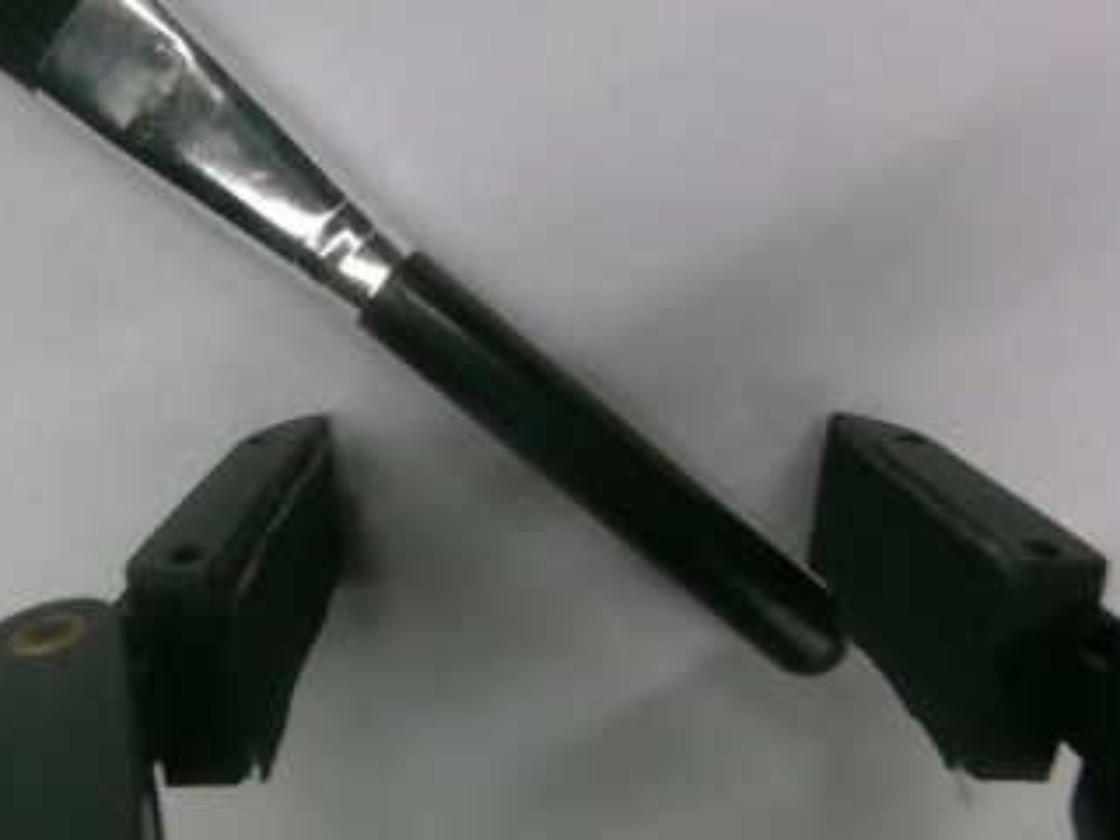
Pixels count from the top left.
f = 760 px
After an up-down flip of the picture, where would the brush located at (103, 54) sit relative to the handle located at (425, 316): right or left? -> left
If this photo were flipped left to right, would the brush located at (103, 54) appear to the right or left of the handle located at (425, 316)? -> right
